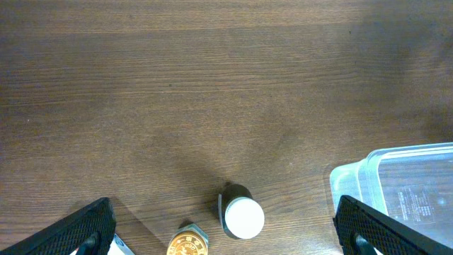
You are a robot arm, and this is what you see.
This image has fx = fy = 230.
The container at pixel [400, 180] is at a depth of 309 mm.
Ignoring sideways offset, the white cap is ahead of the fingertips along the tool axis by 62 mm.
In this image, the white cap sits on the gripper's right.
